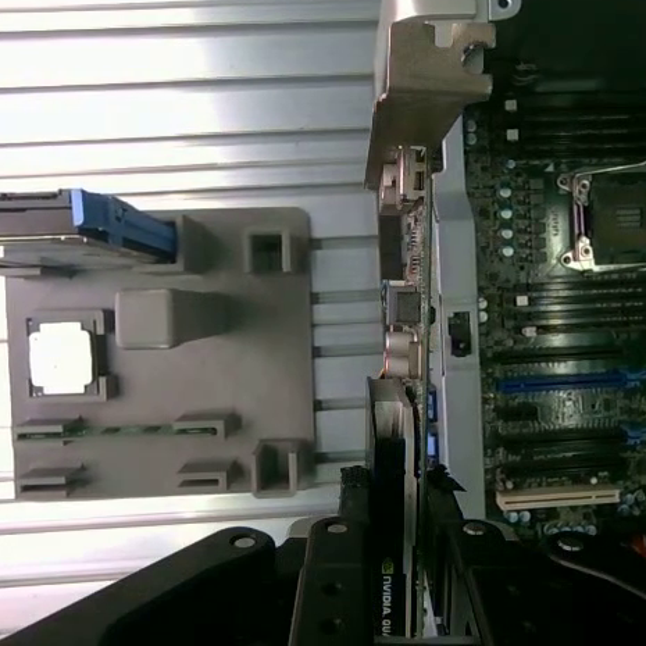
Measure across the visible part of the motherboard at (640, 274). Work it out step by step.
Actual size ≈ 30.6 cm
Endpoints: (640, 93), (640, 517)
Apparent size = 517 - 93 = 424 px
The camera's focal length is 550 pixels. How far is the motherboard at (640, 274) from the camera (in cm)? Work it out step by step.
Depth = focal length × actual size / apparent size = 550 × 30.6 / 424 = 39.7 cm
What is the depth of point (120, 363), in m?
0.394
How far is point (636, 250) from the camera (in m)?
0.393
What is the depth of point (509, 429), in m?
0.395
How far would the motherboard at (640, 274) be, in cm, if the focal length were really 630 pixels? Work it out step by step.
Depth = focal length × actual size / apparent size = 630 × 30.6 / 424 = 45.5 cm
